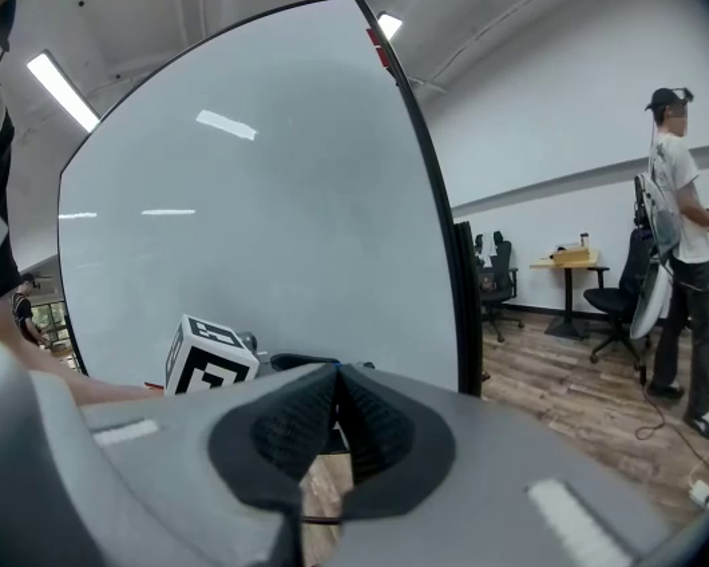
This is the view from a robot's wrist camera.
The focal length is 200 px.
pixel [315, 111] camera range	24.5 centimeters
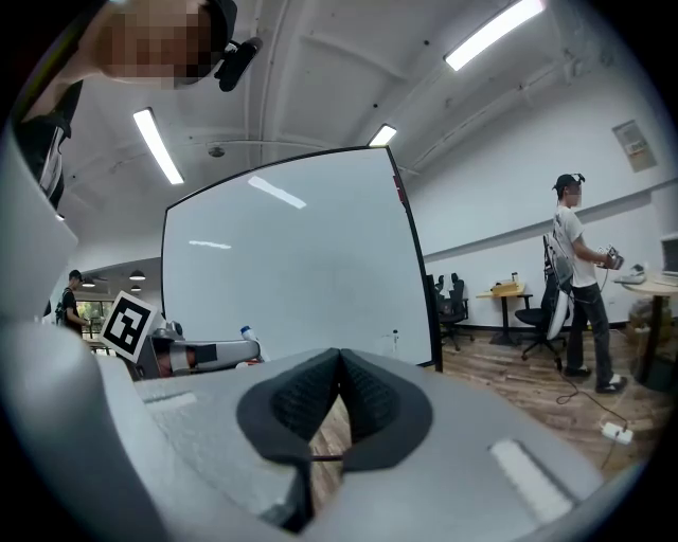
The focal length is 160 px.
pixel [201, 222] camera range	57.6 centimeters
